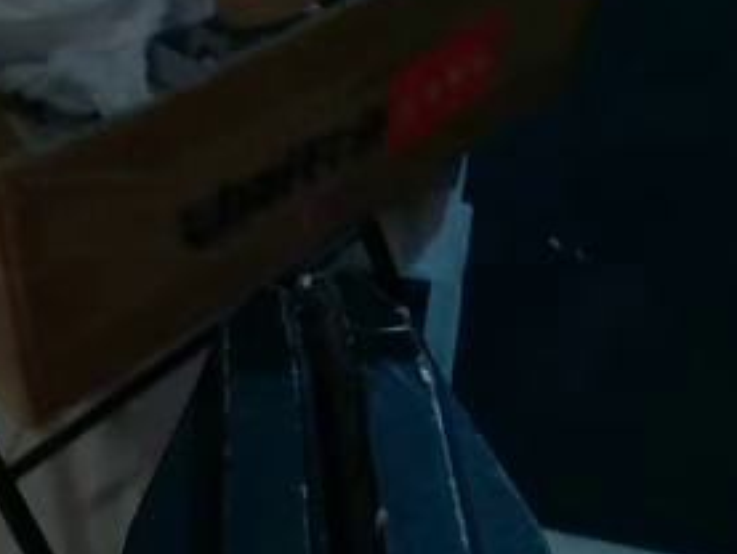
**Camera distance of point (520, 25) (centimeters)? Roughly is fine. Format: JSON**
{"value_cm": 63}

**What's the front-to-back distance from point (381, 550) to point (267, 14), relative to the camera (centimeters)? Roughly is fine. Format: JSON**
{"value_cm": 54}

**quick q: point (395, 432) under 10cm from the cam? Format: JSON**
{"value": true}

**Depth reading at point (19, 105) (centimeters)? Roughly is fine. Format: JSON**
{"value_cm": 65}

